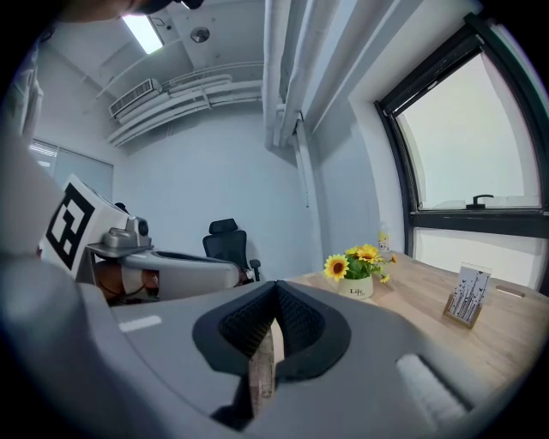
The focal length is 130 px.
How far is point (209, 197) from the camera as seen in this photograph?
166.2 centimetres

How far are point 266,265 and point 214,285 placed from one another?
1.737m

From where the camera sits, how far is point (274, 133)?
1400 mm

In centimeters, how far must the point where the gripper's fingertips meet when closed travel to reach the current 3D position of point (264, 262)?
172.6

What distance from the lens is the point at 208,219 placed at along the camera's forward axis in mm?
1659

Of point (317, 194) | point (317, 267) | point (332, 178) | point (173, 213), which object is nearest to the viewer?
point (332, 178)

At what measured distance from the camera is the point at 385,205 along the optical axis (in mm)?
649

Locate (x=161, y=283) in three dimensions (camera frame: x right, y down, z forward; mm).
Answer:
(-86, 51, 72)

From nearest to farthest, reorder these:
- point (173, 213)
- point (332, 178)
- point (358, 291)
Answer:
point (358, 291) < point (332, 178) < point (173, 213)

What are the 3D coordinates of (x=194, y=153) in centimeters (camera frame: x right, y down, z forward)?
(-122.1, -94.6, 164.5)

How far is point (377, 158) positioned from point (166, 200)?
246.4cm

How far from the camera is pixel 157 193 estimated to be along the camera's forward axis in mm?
1583

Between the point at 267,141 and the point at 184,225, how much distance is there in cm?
163.1

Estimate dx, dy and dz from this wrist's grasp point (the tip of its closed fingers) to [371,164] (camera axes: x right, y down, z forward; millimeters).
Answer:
(583, -369, 535)

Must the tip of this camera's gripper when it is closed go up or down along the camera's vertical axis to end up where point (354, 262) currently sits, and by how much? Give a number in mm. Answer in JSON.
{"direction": "down", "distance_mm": 99}

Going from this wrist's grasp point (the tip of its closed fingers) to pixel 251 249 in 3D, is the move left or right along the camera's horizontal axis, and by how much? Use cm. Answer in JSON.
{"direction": "left", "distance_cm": 31.4}

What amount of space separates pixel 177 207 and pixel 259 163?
53.19 inches

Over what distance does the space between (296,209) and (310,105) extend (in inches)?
48.95

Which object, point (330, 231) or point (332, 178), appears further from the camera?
point (330, 231)

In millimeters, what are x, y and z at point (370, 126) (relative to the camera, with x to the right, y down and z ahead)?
(633, -604, 641)

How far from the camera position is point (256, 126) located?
68.23 inches

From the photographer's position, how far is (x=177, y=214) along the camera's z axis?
1614mm

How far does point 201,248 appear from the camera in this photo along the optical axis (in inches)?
64.97

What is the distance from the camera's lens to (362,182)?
2.534ft

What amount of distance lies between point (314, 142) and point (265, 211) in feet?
3.521

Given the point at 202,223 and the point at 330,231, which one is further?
the point at 202,223

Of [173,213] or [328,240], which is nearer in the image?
[328,240]
